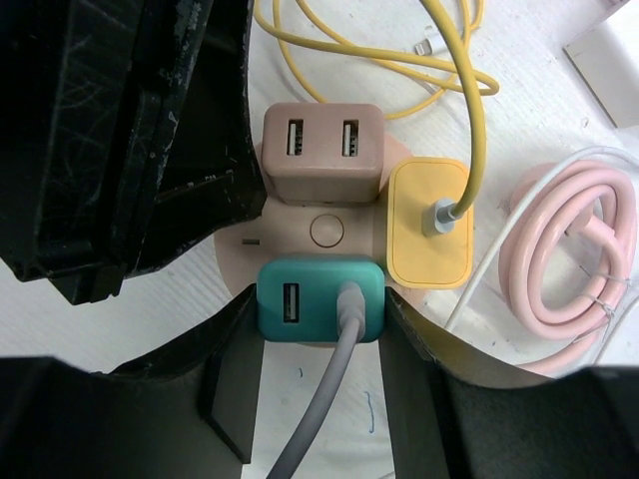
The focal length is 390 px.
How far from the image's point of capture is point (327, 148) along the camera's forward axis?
124 millimetres

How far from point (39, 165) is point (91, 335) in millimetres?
162

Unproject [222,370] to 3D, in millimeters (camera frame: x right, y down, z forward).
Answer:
(-21, 25, 80)

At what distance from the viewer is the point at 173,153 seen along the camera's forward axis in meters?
0.102

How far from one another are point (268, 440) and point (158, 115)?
7.39 inches

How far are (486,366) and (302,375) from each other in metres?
0.153

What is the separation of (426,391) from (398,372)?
0.030 metres

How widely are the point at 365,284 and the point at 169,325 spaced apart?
127 mm

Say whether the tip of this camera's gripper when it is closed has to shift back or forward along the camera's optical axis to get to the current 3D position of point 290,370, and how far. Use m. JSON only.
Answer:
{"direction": "forward", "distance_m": 0.061}

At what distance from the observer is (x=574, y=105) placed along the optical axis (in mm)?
213

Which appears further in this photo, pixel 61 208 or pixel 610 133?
pixel 610 133

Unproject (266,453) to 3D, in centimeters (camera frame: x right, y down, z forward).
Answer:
(-3.4, 11.3, 21.2)

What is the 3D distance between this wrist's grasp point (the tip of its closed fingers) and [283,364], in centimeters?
7.9

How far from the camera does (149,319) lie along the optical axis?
20.2 centimetres

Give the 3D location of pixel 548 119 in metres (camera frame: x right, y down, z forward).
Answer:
(0.121, -0.069, 0.213)

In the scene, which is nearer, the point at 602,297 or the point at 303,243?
the point at 303,243

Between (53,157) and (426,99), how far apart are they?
182 mm

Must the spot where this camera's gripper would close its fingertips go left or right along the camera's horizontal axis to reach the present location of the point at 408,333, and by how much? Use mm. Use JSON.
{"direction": "right", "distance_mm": 21}

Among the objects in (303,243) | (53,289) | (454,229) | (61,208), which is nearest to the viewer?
(61,208)

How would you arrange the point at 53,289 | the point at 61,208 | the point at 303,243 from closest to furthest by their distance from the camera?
1. the point at 61,208
2. the point at 303,243
3. the point at 53,289

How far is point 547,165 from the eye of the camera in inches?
8.32

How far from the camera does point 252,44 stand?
0.646ft

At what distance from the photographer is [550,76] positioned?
0.211 meters

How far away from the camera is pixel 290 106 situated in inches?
4.94

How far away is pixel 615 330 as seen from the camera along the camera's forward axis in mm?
225

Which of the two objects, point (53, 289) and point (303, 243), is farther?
point (53, 289)

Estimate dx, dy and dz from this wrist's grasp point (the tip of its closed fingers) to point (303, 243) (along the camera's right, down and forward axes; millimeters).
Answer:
(-9, -19, 19)
